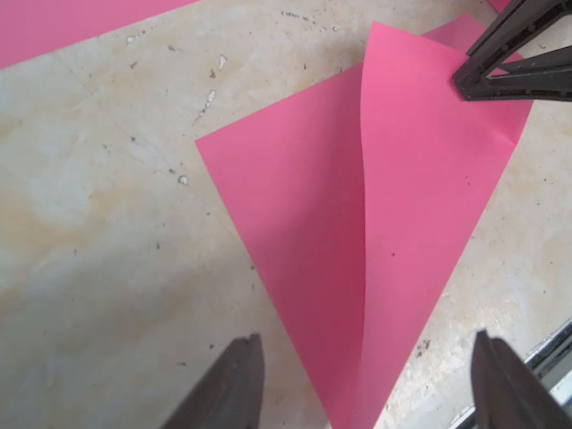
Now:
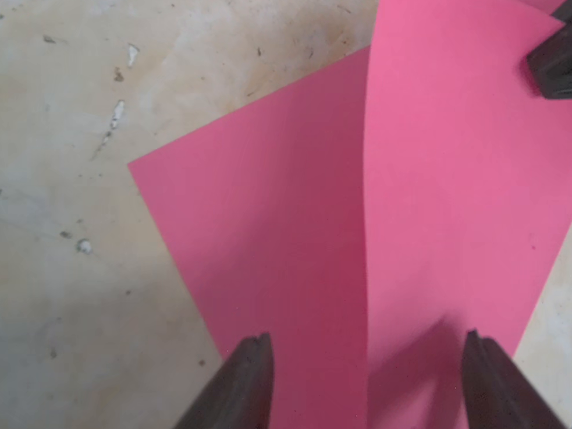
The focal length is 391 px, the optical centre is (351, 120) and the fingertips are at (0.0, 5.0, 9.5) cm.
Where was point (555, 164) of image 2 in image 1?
[475, 144]
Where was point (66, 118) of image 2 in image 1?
[178, 98]
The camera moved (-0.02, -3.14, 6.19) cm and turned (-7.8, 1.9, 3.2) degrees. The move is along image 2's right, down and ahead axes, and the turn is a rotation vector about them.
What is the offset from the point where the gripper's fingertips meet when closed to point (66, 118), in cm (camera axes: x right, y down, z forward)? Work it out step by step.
Same point in image 1: (178, 98)
Lens distortion: small
Corrected for the turn = (178, 98) rotated by (7.8, -1.9, -3.2) degrees = (157, 54)
Shift in x = 157 − 66 = 91 px
Pixels from centre = 157 − 351 = -194 px
Depth = (focal length × move right − pixels from centre × move ahead) / shift = (391 × (-0.02) − (-194) × 6.19) / 91 = (-7.82 − (-1200.86)) / 91 = 1193.04 / 91 = 13.1 cm
Right of the camera = (x − centre x) × depth / focal length = (66 − 351) × 13.1 / 391 = -9.5 cm
Down from the camera = (y − centre y) × depth / focal length = (118 − 120) × 13.1 / 391 = -0.1 cm
From the fingertips = (right, down, depth) − fingertips = (-9.5, -0.1, 13.1) − (0.0, 5.0, 9.5) = (-9.5, -5.1, 3.6) cm
Between the fingers? no
